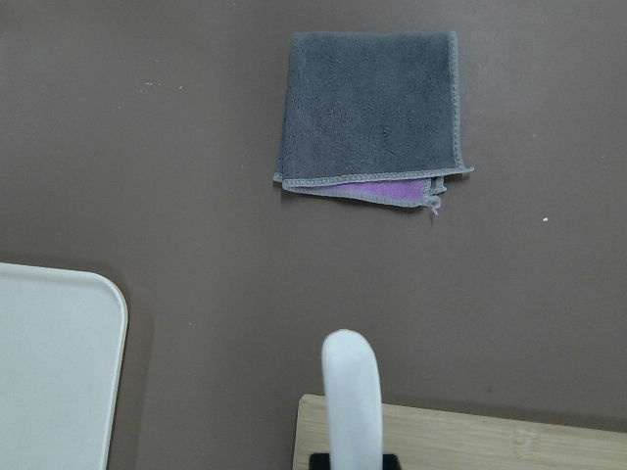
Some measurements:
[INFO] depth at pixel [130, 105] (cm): 36.9
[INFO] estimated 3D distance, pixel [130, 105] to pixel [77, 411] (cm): 24.2
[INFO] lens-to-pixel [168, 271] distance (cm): 34.6
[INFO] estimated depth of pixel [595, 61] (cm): 32.1
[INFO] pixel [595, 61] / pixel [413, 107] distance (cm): 13.2
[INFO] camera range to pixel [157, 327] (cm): 34.2
